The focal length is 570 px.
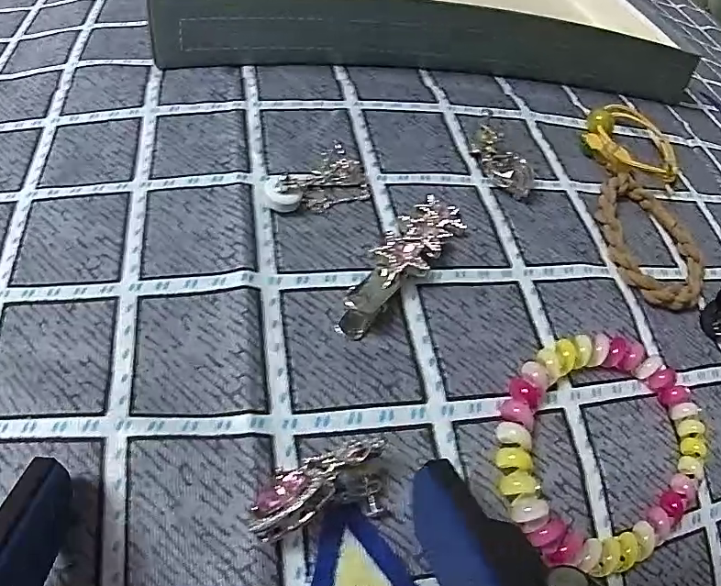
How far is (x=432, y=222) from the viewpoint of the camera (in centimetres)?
17.5

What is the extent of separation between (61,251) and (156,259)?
3.0cm

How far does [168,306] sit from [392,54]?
15.7 centimetres

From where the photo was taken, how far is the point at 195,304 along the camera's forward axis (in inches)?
5.80

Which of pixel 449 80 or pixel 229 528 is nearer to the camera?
pixel 229 528

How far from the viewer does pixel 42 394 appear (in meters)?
0.122

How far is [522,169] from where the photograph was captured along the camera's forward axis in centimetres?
20.4

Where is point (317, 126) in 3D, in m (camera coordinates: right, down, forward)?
(-0.014, -0.062, 0.205)

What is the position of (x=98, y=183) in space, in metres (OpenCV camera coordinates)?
(-0.085, -0.037, 0.170)

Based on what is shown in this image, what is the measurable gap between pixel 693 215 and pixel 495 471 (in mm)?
164

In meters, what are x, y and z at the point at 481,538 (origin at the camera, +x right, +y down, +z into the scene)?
(0.021, 0.040, 0.086)

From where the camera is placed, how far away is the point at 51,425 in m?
0.118

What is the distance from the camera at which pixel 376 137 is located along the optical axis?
0.206 m

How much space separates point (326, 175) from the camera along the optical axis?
186mm

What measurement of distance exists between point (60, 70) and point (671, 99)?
12.69 inches

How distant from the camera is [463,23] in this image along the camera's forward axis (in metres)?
0.228

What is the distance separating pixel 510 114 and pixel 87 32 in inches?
7.98

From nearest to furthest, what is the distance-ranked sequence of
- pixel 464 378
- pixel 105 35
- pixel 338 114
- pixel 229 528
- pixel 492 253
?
pixel 229 528, pixel 464 378, pixel 492 253, pixel 338 114, pixel 105 35

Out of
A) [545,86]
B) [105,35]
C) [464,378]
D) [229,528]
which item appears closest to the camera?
[229,528]

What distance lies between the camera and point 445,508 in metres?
0.097

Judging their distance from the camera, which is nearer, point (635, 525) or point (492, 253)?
point (635, 525)

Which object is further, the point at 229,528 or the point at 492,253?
the point at 492,253

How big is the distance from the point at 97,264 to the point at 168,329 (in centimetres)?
3.2
